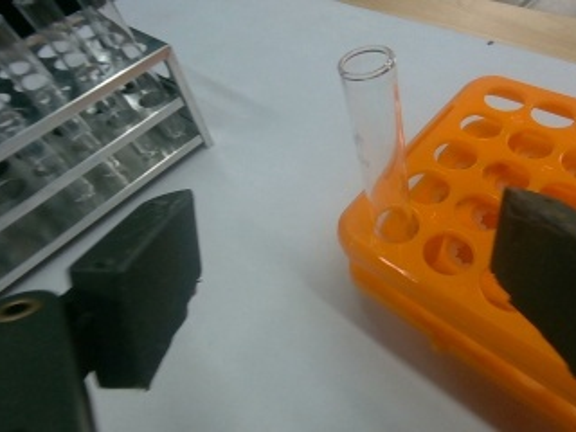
Distance of the spot at pixel (510, 411) from camera < 20 centimetres? Yes.
From the camera, how far is the spot at pixel (326, 265) in cm? Roughly 20.0 centimetres.
whether the spot at pixel (533, 135) is farther from the viewer than the spot at pixel (245, 251) No.
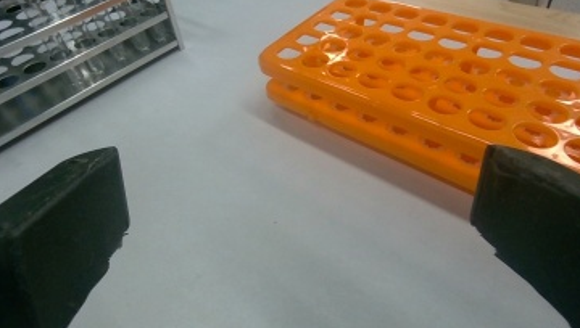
Distance of the spot at pixel (52, 274) from camera < 8 centimetres? Yes.
From the camera, how far is the spot at pixel (102, 98) in cm? Roughly 31.3 centimetres.
whether the spot at pixel (145, 319) is farther from the viewer than the spot at pixel (314, 39) No.
